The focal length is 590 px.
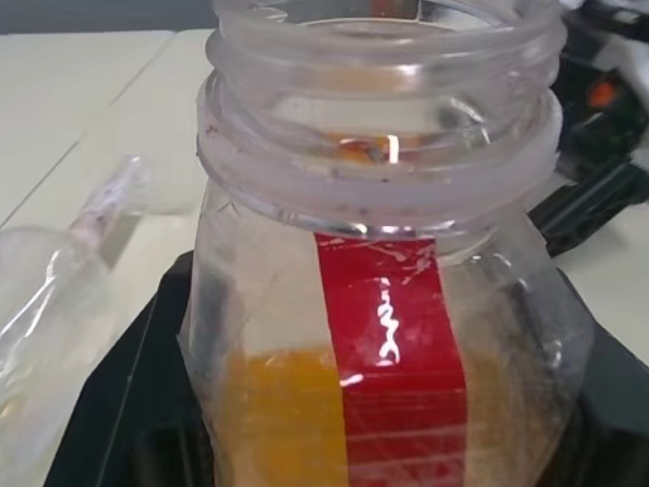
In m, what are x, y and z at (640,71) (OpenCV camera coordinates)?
(0.135, -0.074, 0.253)

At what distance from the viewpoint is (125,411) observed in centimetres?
6.2

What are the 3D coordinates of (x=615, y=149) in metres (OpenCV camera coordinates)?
(0.131, -0.043, 0.270)

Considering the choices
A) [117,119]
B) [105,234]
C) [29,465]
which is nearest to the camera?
[29,465]

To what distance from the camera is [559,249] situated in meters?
0.280

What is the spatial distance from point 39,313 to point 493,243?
224 mm

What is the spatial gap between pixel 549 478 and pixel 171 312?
4.7 centimetres

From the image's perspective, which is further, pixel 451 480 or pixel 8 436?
pixel 8 436

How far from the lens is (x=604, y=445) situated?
0.203ft

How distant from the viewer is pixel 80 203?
36.3cm

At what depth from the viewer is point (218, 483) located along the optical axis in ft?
0.219

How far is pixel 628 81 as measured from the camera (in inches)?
10.09

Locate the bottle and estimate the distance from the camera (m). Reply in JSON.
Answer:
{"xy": [385, 231], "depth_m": 0.063}

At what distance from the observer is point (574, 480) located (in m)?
0.065

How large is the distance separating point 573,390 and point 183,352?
4.3 centimetres

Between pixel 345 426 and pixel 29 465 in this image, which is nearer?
pixel 345 426

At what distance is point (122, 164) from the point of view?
1.251ft
